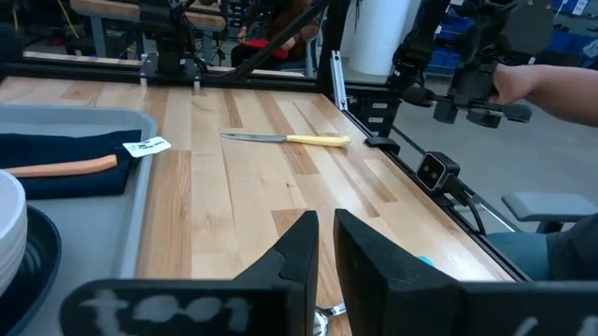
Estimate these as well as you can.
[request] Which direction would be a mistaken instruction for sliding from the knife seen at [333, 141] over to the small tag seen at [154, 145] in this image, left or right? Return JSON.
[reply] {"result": "right"}
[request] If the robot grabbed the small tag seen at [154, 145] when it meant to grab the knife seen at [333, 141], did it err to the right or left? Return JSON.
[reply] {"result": "left"}
